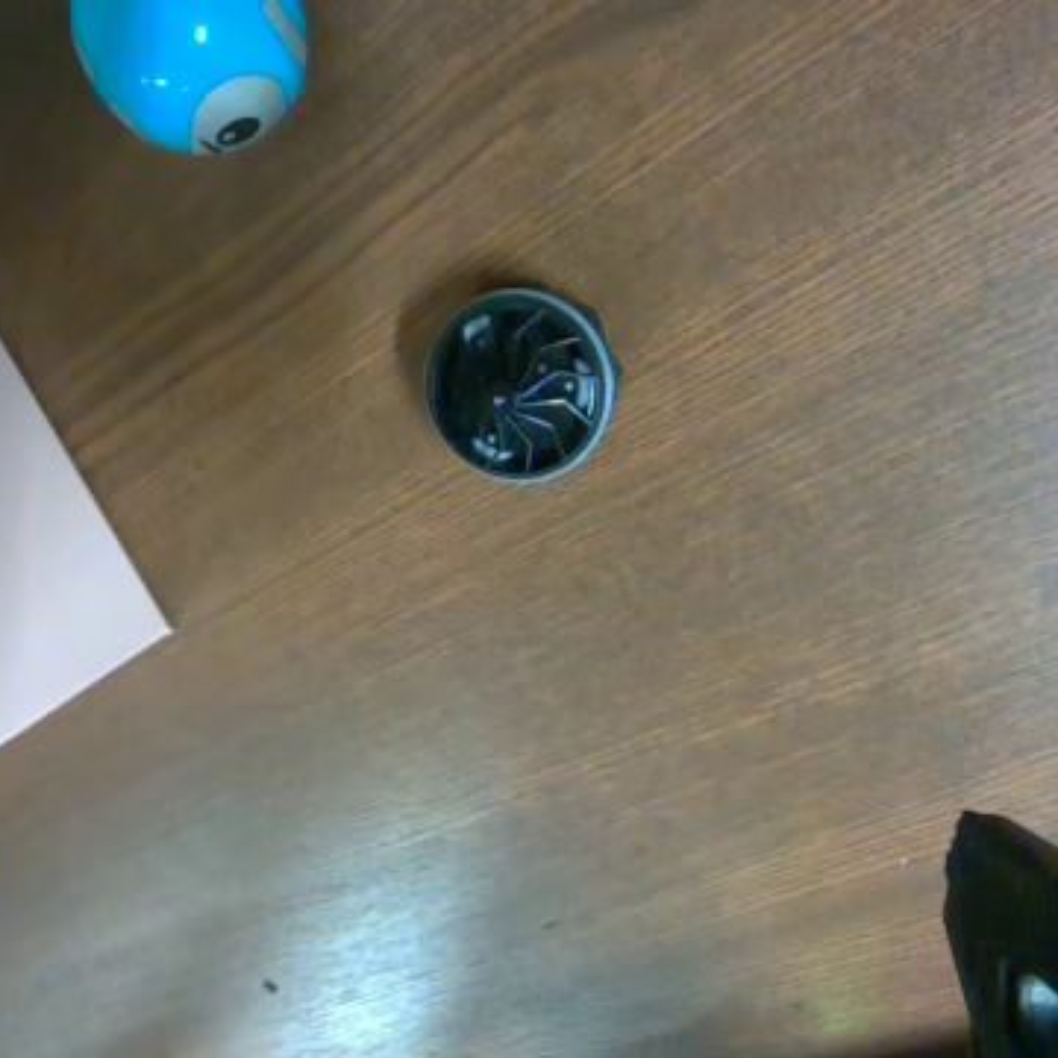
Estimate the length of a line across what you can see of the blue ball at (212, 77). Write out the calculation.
Actual size: about 5.4 cm
Edges: (89, 77), (304, 77)
Apparent size = 304 - 89 = 215 px
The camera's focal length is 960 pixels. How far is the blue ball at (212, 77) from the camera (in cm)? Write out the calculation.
Distance from the camera = focal length * actual size / apparent size = 960 * 5.4 / 215 = 24.1 cm
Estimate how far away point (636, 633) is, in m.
0.292
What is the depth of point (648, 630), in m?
0.290
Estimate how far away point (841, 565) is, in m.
0.265
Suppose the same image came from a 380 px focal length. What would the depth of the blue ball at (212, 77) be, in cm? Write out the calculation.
Distance from the camera = focal length * actual size / apparent size = 380 * 5.4 / 215 = 9.5 cm
